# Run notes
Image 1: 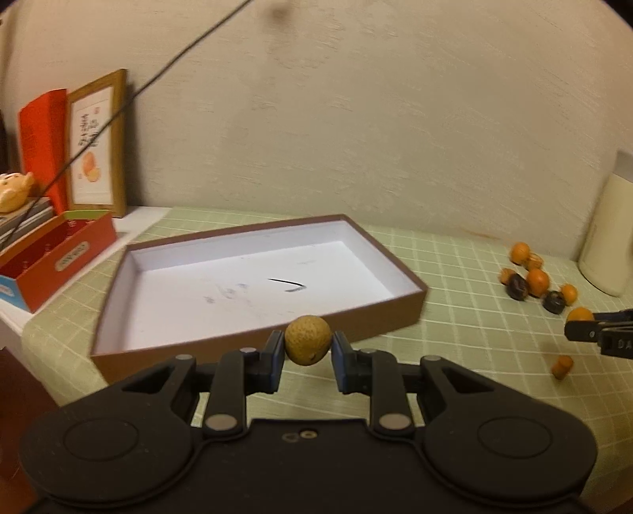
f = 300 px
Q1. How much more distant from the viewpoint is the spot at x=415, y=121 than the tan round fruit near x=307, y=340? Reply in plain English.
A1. Roughly 28.9 centimeters farther from the camera.

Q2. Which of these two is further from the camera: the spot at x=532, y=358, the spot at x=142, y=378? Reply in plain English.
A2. I think the spot at x=532, y=358.

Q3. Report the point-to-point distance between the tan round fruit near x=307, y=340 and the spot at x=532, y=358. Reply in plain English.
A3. About 27.2 centimeters.

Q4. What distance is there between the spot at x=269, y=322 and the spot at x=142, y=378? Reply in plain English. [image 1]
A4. 22.3 centimeters or so.

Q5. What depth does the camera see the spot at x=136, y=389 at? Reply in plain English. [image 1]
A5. That's 7.3 centimeters.

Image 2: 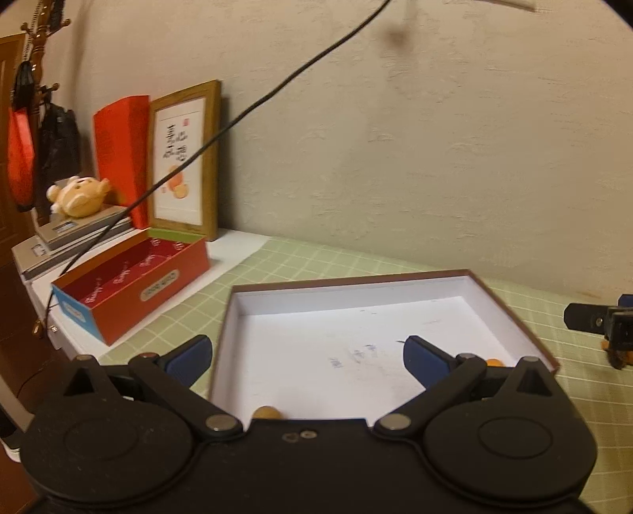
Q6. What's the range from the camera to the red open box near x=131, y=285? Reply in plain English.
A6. It's about 33.3 centimeters away.

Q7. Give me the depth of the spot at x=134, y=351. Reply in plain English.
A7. Maybe 30.0 centimeters.

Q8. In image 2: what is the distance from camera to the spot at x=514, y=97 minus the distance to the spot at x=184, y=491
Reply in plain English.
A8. Approximately 27.7 centimeters.

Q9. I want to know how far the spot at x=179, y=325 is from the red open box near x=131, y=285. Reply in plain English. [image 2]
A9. About 8.4 centimeters, straight-line.

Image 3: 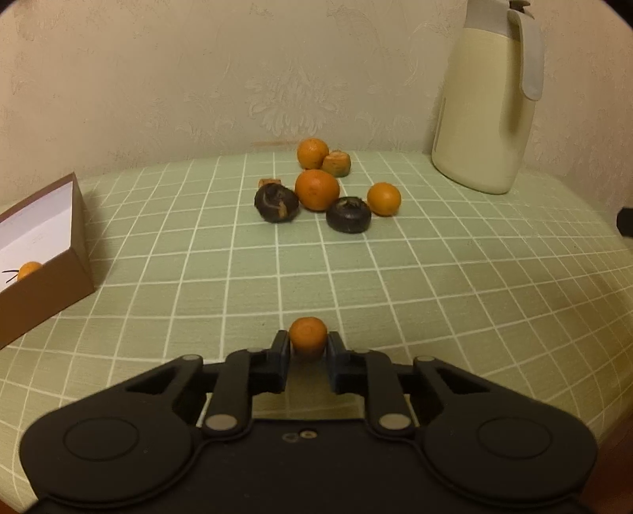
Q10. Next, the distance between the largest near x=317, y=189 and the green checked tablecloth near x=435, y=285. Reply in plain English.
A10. Around 12.9 centimeters.

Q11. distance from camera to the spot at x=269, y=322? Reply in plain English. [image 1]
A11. Close to 29.8 centimeters.

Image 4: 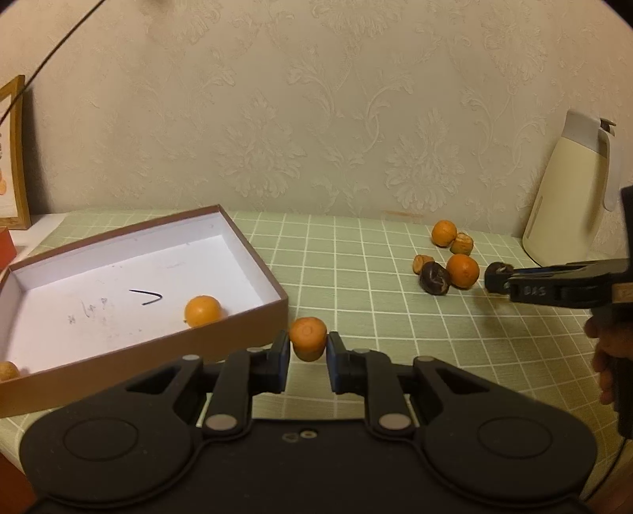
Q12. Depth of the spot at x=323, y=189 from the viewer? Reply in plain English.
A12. It's roughly 45.5 centimeters from the lens.

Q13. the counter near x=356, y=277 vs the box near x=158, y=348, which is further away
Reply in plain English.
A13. The counter is the farther one.

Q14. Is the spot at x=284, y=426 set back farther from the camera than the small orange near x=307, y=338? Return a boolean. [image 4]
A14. false

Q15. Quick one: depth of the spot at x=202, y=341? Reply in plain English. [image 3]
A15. It's 17.0 centimeters away.

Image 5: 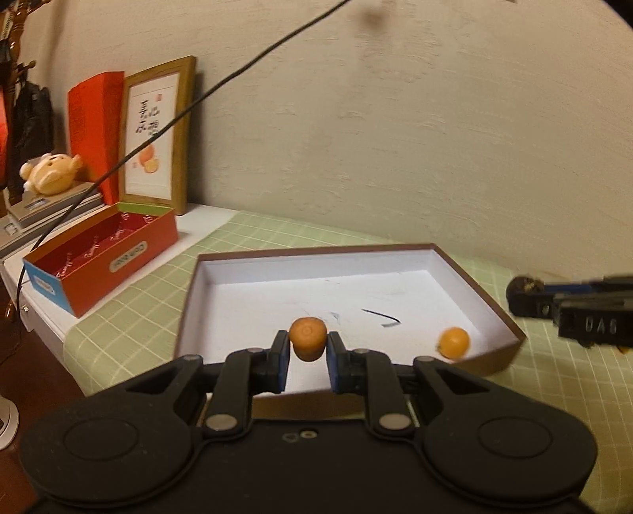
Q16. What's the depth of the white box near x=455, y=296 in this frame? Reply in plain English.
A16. The camera is 35.4 centimeters from the white box near x=455, y=296.

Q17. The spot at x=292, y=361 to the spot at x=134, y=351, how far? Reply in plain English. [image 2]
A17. Best guess: 19.2 centimeters.

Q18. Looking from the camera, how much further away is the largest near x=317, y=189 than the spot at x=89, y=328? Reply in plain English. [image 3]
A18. The largest near x=317, y=189 is 8.7 centimeters farther back.

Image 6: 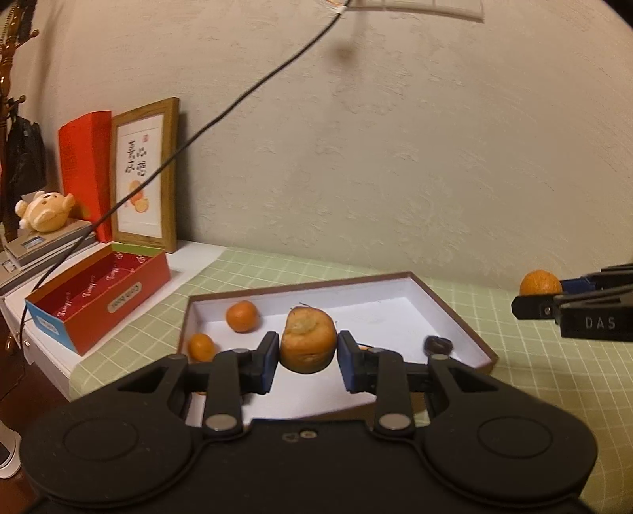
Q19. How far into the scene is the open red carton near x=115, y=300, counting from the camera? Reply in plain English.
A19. It's 36.7 centimeters away.

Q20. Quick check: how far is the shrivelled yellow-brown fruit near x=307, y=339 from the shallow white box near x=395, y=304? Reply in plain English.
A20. 32.3 centimeters or so.

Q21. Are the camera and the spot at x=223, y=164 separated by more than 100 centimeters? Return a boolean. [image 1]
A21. false

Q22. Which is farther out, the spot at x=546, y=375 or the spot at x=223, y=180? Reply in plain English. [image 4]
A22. That would be the spot at x=223, y=180.

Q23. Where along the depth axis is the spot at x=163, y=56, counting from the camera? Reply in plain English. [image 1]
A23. About 44.2 centimeters from the camera.

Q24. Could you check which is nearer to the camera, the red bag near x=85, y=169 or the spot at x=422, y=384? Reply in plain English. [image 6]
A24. It looks like the spot at x=422, y=384 is nearer.

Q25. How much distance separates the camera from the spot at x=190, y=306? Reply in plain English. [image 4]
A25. Around 23.6 centimeters.

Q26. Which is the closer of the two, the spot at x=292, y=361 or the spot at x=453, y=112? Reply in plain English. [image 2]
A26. The spot at x=292, y=361 sits closer.

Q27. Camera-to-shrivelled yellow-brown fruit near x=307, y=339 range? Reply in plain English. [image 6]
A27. Close to 13.6 centimeters.

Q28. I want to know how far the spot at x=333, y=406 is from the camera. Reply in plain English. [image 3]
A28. 14.2 centimeters from the camera.

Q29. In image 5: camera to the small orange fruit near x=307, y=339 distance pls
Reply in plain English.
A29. Roughly 14.0 centimeters from the viewpoint.

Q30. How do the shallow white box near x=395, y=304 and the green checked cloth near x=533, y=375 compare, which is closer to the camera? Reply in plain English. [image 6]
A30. The green checked cloth.

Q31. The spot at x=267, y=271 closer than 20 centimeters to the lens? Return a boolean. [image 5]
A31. false

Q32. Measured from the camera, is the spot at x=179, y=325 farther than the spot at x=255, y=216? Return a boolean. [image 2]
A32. false

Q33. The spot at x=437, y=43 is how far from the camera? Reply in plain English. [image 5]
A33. Approximately 33.4 centimeters.

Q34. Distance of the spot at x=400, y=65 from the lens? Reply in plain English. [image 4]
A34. It's roughly 33.5 centimeters from the lens.

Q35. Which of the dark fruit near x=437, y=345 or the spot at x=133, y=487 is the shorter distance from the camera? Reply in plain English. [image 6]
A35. Pretty sure it's the spot at x=133, y=487.

